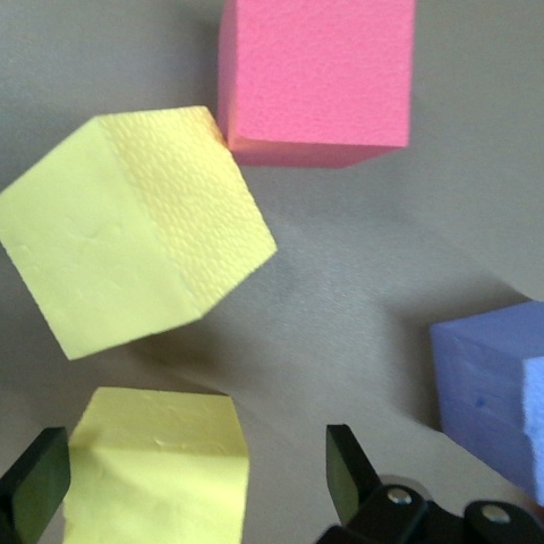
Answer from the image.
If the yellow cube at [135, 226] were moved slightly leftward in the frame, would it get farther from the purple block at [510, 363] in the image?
yes

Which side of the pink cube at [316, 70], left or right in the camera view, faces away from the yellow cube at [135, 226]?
right

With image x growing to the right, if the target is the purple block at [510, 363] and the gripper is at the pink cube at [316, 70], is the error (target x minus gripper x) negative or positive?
positive

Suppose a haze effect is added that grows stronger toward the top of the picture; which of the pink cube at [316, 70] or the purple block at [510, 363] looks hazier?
the pink cube

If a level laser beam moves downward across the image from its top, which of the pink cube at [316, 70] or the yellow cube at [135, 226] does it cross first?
the pink cube

